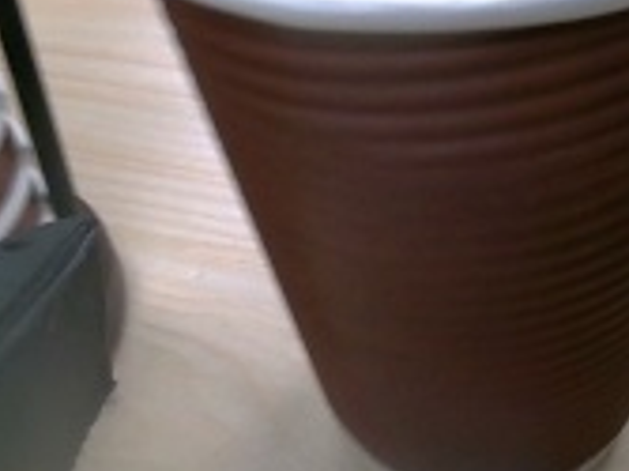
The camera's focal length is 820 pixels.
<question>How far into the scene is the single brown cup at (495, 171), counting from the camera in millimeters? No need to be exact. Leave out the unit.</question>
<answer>84</answer>
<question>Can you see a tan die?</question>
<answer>No.</answer>
